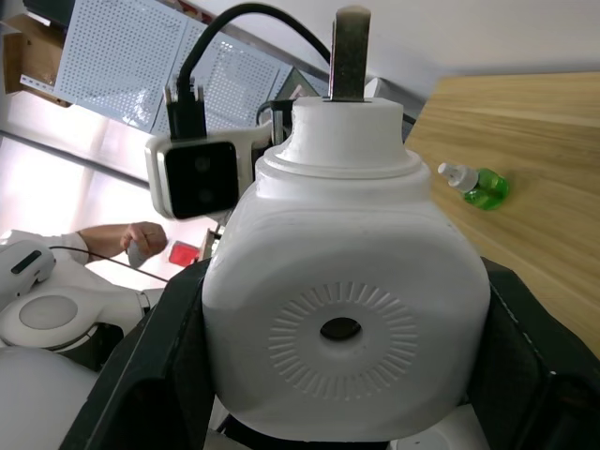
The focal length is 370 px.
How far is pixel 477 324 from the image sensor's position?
0.072 m

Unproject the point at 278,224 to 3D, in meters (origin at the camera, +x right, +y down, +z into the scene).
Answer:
(-0.004, 0.000, 0.067)

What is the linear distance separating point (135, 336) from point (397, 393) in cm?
5.4

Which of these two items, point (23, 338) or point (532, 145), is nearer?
point (23, 338)

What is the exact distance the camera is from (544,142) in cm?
39.5

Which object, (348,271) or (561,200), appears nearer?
(348,271)

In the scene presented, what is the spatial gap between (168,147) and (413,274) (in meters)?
0.162

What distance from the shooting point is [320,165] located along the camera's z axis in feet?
0.237

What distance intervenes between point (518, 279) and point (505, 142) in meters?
0.438

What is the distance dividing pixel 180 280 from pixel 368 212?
4.4 cm

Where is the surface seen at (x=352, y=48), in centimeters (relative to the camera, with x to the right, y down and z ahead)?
(1.1, -3.6, 7.3)

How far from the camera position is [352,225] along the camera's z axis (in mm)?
66

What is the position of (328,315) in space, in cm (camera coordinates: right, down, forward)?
(0.6, 1.8, 7.2)

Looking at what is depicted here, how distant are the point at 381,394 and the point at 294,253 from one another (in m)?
0.038

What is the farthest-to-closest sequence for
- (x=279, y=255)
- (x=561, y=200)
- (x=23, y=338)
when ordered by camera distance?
(x=561, y=200)
(x=23, y=338)
(x=279, y=255)

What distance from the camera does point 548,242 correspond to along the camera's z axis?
0.346 metres

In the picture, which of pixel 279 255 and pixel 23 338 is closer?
pixel 279 255

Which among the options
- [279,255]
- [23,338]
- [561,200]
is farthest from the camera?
[561,200]

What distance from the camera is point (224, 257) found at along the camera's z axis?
69mm

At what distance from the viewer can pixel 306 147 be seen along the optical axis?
0.073 m

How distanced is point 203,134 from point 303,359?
16.3 centimetres

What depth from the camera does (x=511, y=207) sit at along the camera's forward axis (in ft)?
1.318

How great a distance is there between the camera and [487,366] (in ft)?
0.244
